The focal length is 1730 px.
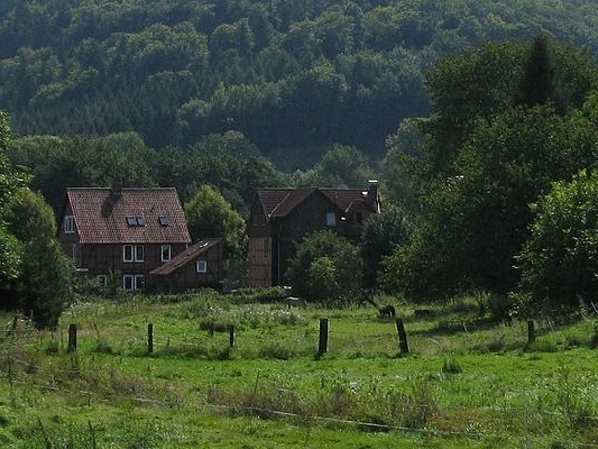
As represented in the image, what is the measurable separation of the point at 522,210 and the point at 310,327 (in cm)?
851

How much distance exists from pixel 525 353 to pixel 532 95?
31.4m

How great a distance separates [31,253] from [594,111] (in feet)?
73.7

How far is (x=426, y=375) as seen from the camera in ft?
112

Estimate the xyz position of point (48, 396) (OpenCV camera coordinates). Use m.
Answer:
(-4.27, 2.95, 29.75)

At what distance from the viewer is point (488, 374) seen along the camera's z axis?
34130mm

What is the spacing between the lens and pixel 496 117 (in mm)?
64387

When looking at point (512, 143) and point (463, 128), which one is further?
point (463, 128)

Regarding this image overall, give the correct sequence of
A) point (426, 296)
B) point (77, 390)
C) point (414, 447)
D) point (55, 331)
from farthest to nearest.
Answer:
point (426, 296), point (55, 331), point (77, 390), point (414, 447)

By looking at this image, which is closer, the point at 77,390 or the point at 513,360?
the point at 77,390

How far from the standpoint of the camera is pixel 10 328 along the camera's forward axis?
49960 millimetres

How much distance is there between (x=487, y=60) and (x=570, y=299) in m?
24.9

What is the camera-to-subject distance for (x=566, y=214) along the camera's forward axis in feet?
173

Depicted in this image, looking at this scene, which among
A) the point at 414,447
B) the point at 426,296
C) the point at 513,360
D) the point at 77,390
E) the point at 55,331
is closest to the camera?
the point at 414,447

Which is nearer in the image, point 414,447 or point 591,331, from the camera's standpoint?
point 414,447

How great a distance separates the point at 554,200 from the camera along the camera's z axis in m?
53.4

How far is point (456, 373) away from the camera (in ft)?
114

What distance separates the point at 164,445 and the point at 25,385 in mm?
8787

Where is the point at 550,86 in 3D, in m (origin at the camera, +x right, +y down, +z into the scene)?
(10.33, -5.64, 70.87)

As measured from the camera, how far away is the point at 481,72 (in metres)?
75.6

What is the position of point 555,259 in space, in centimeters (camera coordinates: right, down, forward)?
(782, 108, 5253)

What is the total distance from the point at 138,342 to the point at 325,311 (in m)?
31.2

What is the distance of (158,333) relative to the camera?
5339 centimetres
